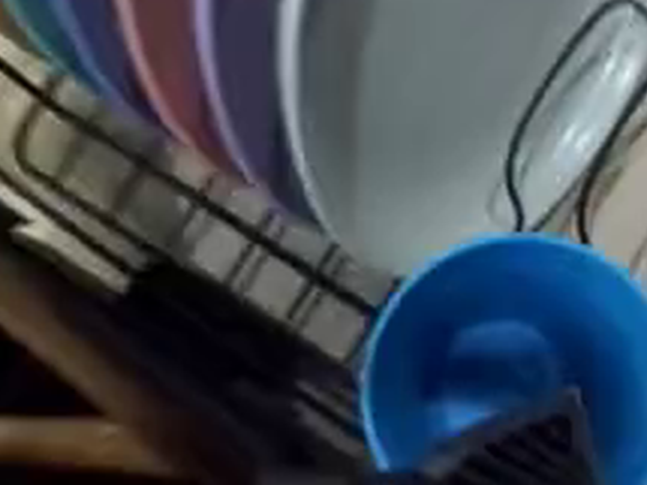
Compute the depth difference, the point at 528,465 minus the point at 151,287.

-0.216 metres.

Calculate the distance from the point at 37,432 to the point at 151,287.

0.098 metres.

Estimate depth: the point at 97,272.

0.427 metres.

